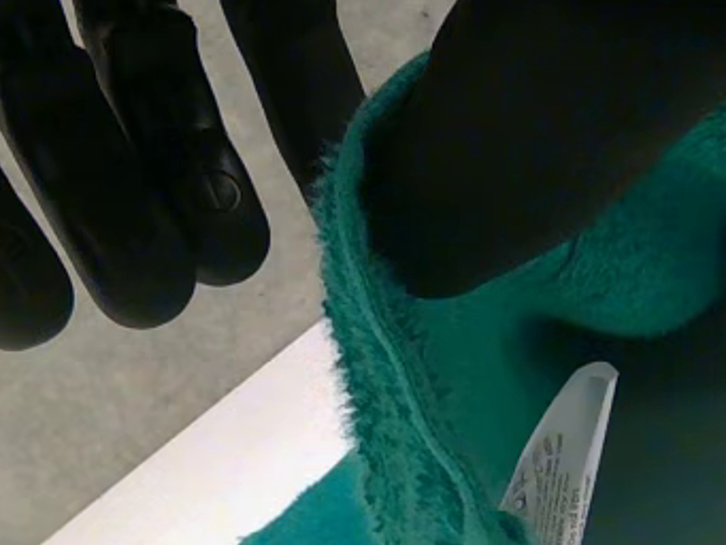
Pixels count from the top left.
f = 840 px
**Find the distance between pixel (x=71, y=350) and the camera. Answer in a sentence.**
From the viewpoint of this photo, pixel (x=71, y=350) is 26.0 in away.

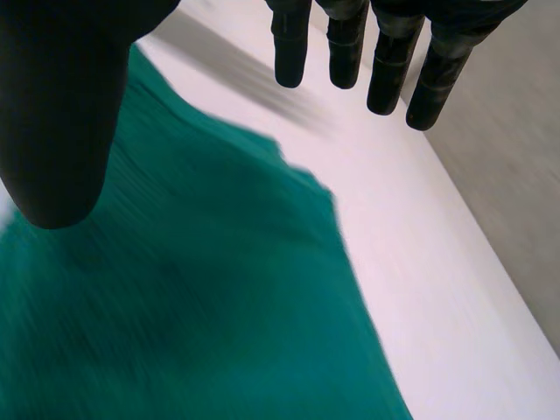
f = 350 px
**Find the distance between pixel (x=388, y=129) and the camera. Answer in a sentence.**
From the viewpoint of this photo, pixel (x=388, y=129) is 24.3 in away.

